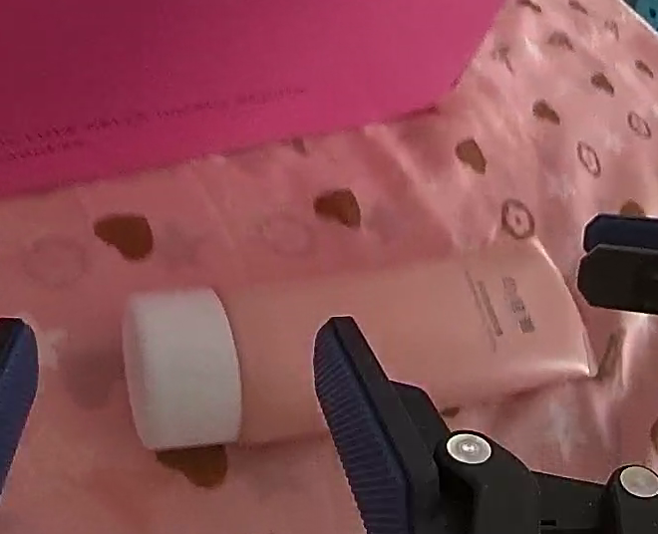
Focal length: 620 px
Prompt: How much farther off is point (475, 107) than point (409, 328) (mm)? Return JSON.
Response: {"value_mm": 109}

Prompt: Depth of point (147, 376) from the viewer (mm)? Return JSON.
Response: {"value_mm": 139}

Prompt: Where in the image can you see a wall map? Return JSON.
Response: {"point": null}

Prompt: Find a pink tube. Give the pixel, then the depth in mm. Return JSON.
Response: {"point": [424, 330], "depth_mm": 182}

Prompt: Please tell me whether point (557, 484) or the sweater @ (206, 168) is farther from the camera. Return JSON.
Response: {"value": null}

